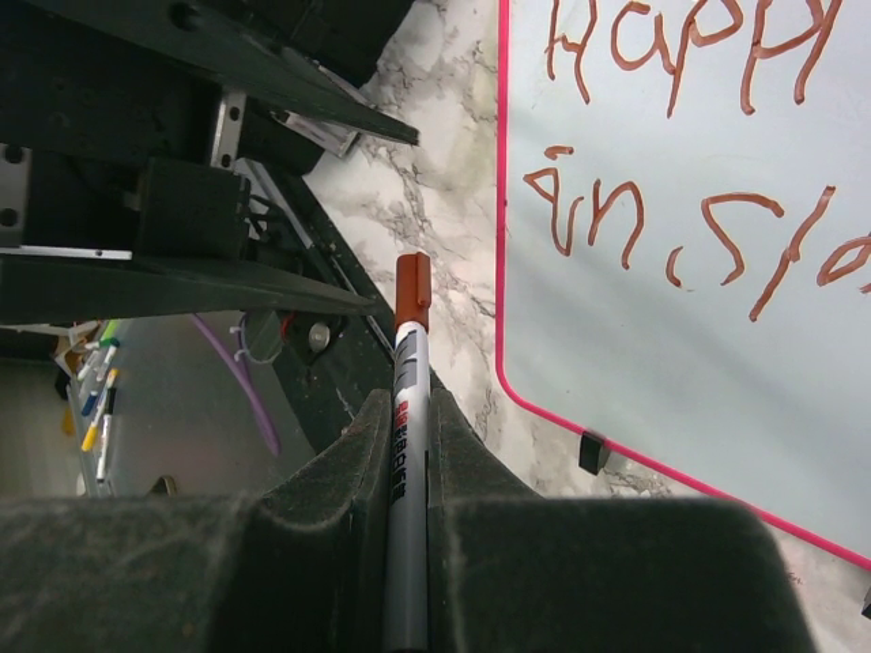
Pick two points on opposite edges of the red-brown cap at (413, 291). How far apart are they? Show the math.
True span ≈ 1.2 cm
Edge pixels: (396, 291), (430, 291)
Apparent span = 430 − 396 = 34 px
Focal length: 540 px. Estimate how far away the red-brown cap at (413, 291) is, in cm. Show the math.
Distance = focal length × true span ÷ apparent span = 540 × 1.2 ÷ 34 = 19.1 cm
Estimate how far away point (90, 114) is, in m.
0.171
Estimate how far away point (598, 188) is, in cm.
26.5
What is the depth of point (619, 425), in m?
0.309
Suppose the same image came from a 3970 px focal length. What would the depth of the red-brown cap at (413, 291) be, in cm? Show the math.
Distance = focal length × true span ÷ apparent span = 3970 × 1.2 ÷ 34 = 140.1 cm
